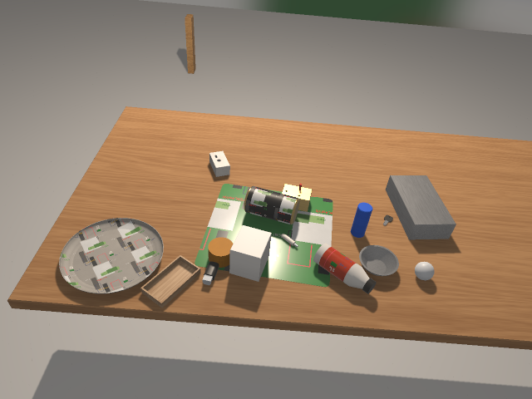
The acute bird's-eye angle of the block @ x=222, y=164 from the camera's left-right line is 70°.
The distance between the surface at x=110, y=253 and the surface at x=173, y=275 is 14.9 cm.
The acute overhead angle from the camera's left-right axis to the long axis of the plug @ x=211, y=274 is 77°.
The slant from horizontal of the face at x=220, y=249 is 0°.
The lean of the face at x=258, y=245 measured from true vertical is 90°.
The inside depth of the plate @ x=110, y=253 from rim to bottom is 1.3 cm.
